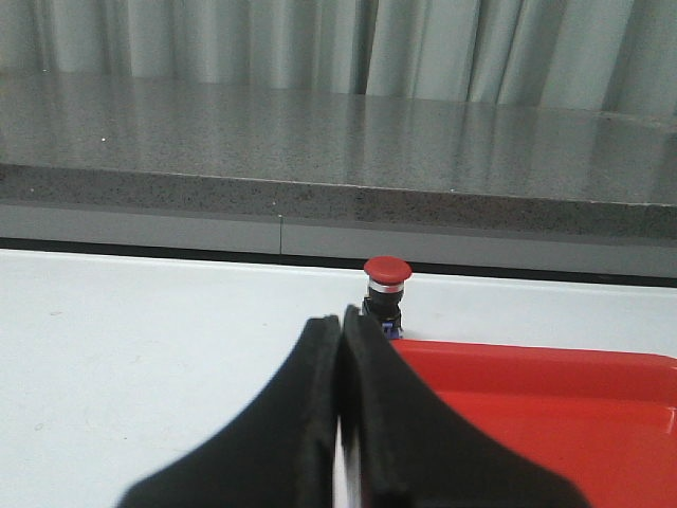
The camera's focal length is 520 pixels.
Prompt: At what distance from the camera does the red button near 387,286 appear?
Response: 41 cm.

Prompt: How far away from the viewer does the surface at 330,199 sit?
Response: The camera is 53 cm from the surface at 330,199.

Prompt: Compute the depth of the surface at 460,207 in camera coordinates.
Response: It's 54 cm away.

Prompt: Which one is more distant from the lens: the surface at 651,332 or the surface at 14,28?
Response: The surface at 14,28 is further away.

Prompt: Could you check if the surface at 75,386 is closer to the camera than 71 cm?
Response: Yes.

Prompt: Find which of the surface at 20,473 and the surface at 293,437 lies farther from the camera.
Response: It would be the surface at 20,473.

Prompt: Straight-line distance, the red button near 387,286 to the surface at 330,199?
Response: Roughly 16 cm.

